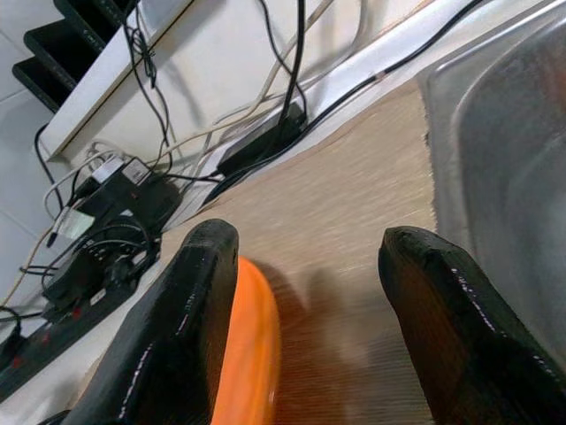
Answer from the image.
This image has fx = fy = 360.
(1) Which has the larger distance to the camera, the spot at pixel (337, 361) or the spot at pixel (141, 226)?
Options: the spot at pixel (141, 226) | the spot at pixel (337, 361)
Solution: the spot at pixel (141, 226)
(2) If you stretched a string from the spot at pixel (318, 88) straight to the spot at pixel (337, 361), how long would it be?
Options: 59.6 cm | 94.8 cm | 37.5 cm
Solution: 37.5 cm
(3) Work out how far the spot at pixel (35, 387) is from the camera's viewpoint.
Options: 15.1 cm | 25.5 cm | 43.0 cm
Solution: 43.0 cm
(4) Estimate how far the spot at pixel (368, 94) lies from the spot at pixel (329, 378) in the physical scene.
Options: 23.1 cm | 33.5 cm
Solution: 33.5 cm
